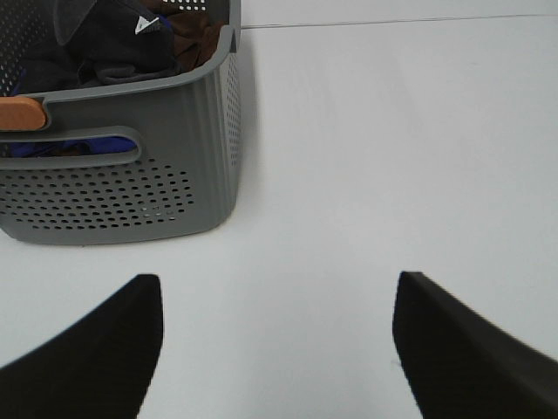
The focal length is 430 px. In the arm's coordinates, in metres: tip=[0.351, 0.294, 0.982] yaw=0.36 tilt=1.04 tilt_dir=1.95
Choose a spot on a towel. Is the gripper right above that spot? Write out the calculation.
Towel: at (91, 48)
Where the gripper would land: below the picture
Gap right in the picture ≈ -0.183 m
Gap up in the picture ≈ 0.324 m
Picture right, in the arm's axes = (cos(yaw), sin(yaw)) = (cos(0.36), sin(0.36)) = (0.936, 0.352)
Picture up, in the arm's axes = (-sin(yaw), cos(yaw)) = (-0.352, 0.936)
Move = gap right × picture right + gap up × picture up = -0.183 × (0.936, 0.352) + 0.324 × (-0.352, 0.936) = (-0.285, 0.239) m
New position = tip + move = (0.351, 0.294) + (-0.285, 0.239) = (0.066, 0.533) m
Length of the move = √((-0.285)² + 0.239²) = 0.372 m
Lined up (within 0.02 m)? 0.372 ≥ 0.02, so no
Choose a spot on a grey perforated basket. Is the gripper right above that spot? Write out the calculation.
Grey perforated basket: at (132, 193)
Where the gripper would land: below the picture
Gap right in the picture ≈ -0.122 m
Gap up in the picture ≈ 0.174 m
Picture right, in the arm's axes = (cos(yaw), sin(yaw)) = (cos(0.36), sin(0.36)) = (0.936, 0.352)
Picture up, in the arm's axes = (-sin(yaw), cos(yaw)) = (-0.352, 0.936)
Move = gap right × picture right + gap up × picture up = -0.122 × (0.936, 0.352) + 0.174 × (-0.352, 0.936) = (-0.175, 0.120) m
New position = tip + move = (0.351, 0.294) + (-0.175, 0.120) = (0.176, 0.414) m
Length of the move = √((-0.175)² + 0.120²) = 0.212 m
Lined up (within 0.02 m)? 0.212 ≥ 0.02, so no
